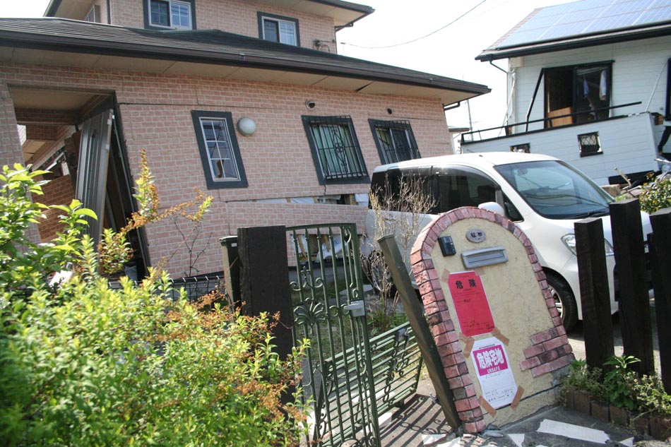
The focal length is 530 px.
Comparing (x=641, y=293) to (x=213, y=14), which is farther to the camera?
(x=213, y=14)

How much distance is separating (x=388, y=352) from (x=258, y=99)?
21.7 ft

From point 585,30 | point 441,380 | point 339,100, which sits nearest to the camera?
point 441,380

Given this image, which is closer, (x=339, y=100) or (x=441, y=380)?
(x=441, y=380)

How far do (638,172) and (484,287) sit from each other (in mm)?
11317

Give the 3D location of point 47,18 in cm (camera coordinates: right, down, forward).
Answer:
(-517, -368, 957)

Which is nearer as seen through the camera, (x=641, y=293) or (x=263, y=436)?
(x=263, y=436)

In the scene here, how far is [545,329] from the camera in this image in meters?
4.32

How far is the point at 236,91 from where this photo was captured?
31.0ft

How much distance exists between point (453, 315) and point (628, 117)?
1207cm

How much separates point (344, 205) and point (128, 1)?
6432 millimetres

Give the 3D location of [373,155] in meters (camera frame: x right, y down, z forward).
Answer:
(0.81, -1.45, 11.24)

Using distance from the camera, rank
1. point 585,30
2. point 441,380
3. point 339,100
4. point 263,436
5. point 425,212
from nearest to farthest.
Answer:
point 263,436
point 441,380
point 425,212
point 339,100
point 585,30

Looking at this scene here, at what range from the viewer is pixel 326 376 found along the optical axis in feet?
11.0

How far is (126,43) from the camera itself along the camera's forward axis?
7.59 m

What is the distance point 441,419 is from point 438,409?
0.19 m

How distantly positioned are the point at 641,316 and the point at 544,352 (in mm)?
752

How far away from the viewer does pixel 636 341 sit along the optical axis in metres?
3.91

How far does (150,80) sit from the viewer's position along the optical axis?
8.48m

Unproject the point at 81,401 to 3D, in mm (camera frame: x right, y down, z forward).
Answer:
(-680, 477, 1426)

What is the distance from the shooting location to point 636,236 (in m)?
3.94

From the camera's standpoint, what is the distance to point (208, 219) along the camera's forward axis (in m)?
8.62

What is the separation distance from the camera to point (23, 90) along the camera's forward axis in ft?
25.6
